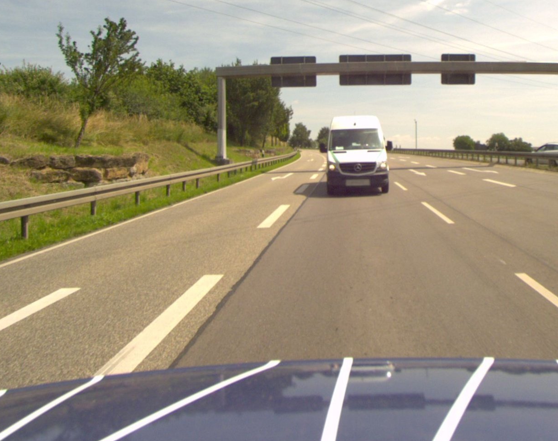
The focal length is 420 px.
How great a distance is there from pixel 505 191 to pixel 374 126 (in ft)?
15.9

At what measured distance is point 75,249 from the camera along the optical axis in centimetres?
820

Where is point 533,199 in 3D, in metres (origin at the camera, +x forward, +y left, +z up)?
(10.53, -7.02, 0.50)

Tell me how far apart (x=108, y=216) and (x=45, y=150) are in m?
4.57

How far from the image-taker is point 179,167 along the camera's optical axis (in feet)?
71.4

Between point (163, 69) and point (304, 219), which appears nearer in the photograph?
point (304, 219)

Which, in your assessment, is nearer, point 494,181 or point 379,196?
point 379,196

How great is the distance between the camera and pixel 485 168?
2302 centimetres

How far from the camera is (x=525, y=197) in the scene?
35.9 feet

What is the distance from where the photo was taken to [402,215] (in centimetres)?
943

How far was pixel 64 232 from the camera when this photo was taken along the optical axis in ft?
31.6

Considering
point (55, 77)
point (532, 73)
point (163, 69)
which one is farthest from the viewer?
point (163, 69)

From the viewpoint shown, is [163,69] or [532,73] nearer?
[532,73]

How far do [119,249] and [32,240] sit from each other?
2.69 metres

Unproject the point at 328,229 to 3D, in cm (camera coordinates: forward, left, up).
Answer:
(839, -103, -18)

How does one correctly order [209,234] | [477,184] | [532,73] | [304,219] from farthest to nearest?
[532,73]
[477,184]
[304,219]
[209,234]

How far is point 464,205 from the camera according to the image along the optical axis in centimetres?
1018

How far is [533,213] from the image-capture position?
859 cm

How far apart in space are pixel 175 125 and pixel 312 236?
71.7 ft

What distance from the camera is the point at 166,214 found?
1158 centimetres

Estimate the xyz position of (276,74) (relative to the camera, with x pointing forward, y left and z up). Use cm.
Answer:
(2546, 6, 914)

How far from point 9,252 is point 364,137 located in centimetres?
971

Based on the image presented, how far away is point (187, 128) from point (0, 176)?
1675 centimetres
